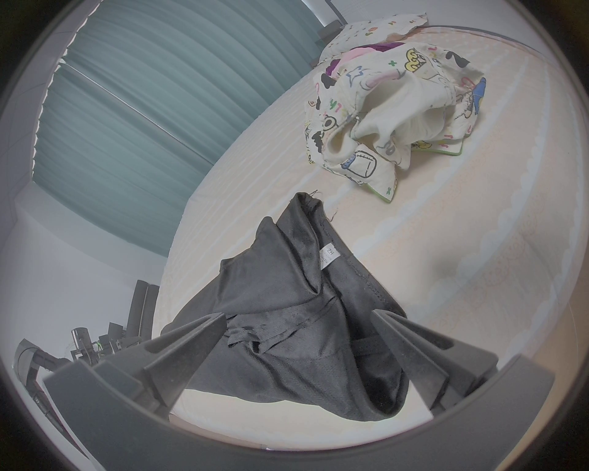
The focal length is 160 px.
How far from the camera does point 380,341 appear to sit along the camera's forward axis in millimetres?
91

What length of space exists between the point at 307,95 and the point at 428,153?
0.596 metres

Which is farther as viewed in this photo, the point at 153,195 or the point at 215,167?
the point at 153,195

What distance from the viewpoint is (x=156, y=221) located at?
161.2 centimetres

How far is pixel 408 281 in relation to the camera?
0.109 metres

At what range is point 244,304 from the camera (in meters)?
0.186

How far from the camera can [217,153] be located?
53.57 inches

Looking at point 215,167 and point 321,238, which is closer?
point 321,238

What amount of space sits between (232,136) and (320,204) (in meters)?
1.545

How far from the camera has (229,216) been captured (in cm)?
39.3

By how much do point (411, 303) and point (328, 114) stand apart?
18.7cm

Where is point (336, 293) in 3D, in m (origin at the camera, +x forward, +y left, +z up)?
(0.138, -0.039, -0.052)

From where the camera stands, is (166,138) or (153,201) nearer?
(166,138)

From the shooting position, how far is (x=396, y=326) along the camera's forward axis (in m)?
0.065

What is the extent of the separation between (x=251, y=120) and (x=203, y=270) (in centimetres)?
145.9

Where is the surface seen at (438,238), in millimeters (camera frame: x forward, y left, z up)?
(104, -121, -2)

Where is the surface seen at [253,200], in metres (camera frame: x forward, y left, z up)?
(0.339, 0.089, 0.078)

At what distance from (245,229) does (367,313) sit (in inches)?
10.19

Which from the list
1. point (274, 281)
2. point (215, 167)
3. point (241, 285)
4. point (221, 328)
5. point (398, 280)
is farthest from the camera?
point (215, 167)

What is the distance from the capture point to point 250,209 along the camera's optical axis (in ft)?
1.079

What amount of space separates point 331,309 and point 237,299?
0.425 ft

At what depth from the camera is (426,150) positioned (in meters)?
0.135

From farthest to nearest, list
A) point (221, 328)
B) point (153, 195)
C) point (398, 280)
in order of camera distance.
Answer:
point (153, 195)
point (398, 280)
point (221, 328)
